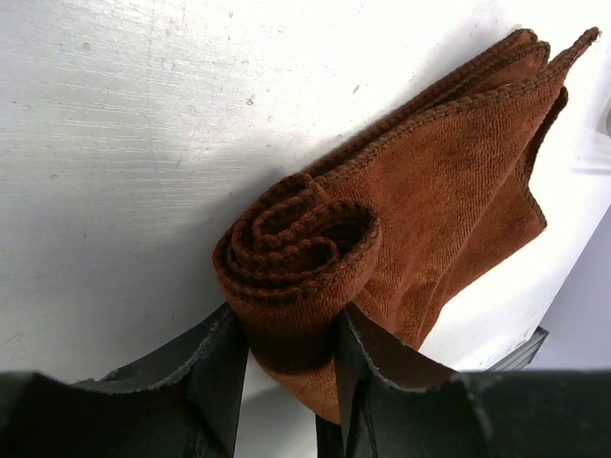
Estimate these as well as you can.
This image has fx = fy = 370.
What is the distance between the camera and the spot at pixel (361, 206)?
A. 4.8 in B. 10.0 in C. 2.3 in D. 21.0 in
A. 4.8 in
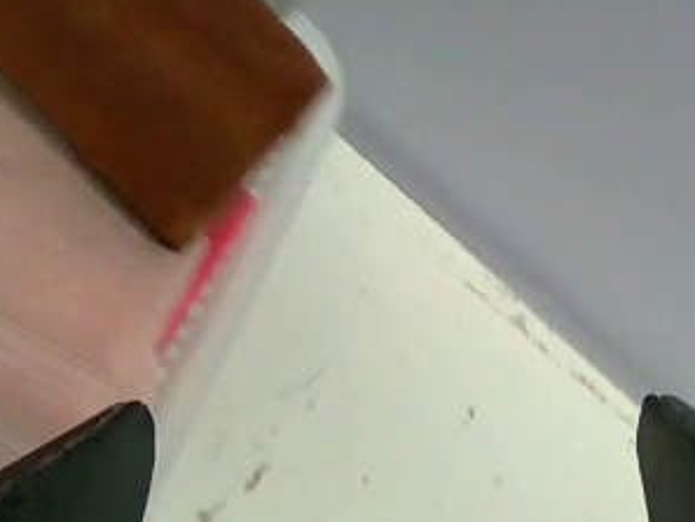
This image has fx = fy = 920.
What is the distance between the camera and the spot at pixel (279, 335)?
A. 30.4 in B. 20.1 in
B. 20.1 in
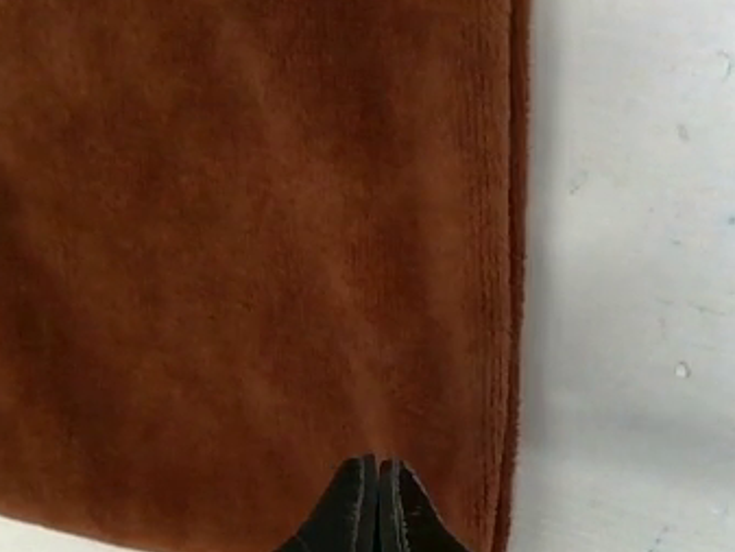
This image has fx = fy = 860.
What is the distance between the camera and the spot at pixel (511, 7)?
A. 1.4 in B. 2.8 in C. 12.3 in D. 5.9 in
D. 5.9 in
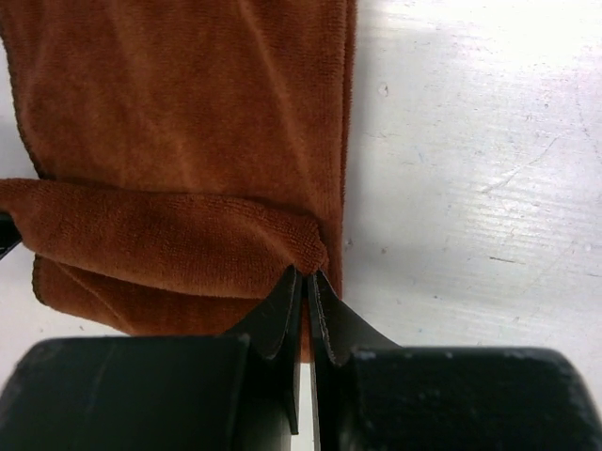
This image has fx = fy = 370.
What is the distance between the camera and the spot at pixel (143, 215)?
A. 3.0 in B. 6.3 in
B. 6.3 in
